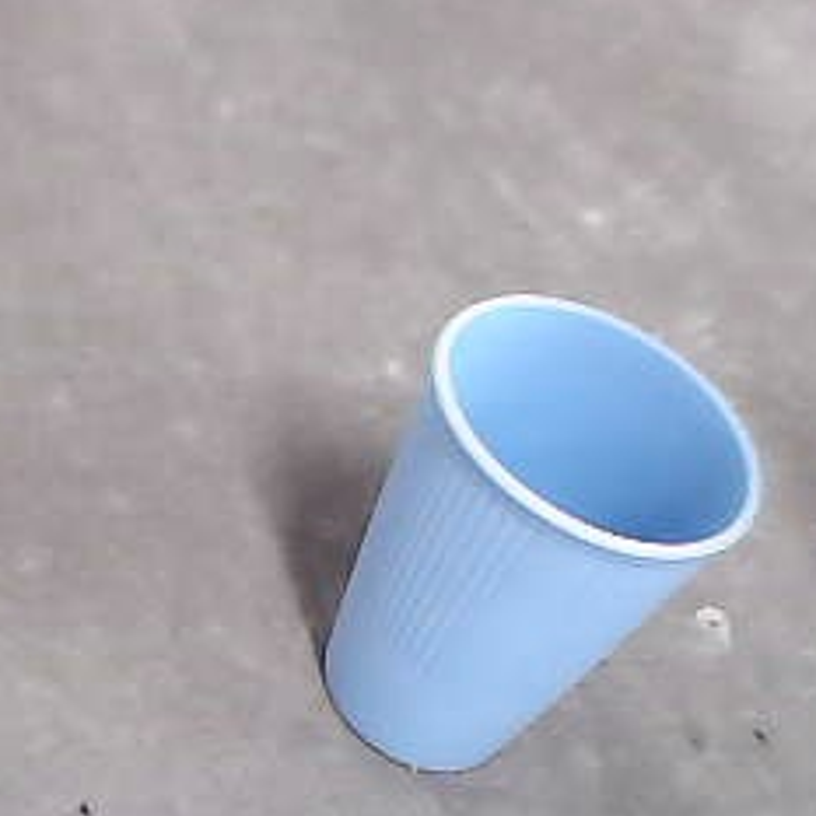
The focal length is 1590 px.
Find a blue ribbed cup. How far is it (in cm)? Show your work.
Position in the image: (572, 471)
Edge pixels: (468, 765), (633, 329)
Apparent size = sqrt((633 - 468)**2 + (765 - 329)**2) = 466 px
Real size ~ 11.9 cm
Depth = focal length * real size / apparent size = 1590 * 11.9 / 466 = 40.6 cm
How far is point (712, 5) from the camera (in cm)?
80.0
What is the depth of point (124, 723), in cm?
39.9
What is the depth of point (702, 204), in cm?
67.2
